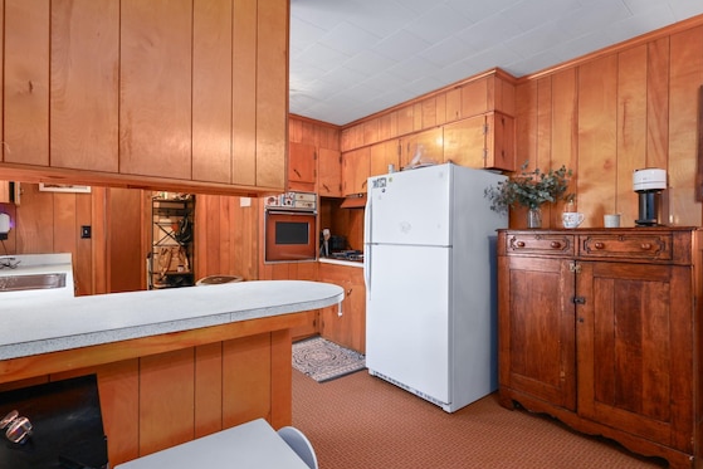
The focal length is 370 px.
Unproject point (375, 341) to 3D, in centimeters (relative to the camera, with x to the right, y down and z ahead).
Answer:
(20, 86, 301)

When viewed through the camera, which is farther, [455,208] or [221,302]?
[455,208]

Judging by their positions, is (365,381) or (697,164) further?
(365,381)

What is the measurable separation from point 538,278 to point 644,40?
162 centimetres

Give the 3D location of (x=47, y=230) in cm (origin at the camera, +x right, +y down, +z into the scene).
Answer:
(-249, -3, 313)

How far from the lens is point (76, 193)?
323 cm

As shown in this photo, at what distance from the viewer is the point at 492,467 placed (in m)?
1.92

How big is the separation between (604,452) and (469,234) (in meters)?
1.43

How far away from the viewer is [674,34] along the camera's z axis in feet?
7.04

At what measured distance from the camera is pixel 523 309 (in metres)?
2.38

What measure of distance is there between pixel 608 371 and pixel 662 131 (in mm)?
1485

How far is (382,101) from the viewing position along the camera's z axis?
345cm

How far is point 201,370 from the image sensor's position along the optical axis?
1.26m

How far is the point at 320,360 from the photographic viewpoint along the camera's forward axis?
340cm

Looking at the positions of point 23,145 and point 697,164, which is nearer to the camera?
point 23,145

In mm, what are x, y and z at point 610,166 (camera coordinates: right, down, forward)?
(1733, -454, 2430)

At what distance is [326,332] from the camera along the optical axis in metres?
3.98

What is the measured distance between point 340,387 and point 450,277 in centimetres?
122

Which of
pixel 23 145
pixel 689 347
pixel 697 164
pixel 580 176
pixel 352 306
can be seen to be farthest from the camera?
pixel 352 306

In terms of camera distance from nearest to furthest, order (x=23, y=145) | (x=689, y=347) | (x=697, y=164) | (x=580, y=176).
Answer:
(x=23, y=145) < (x=689, y=347) < (x=697, y=164) < (x=580, y=176)

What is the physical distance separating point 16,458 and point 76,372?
1.29ft

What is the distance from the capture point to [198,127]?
1380 millimetres

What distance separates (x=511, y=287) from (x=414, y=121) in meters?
1.76
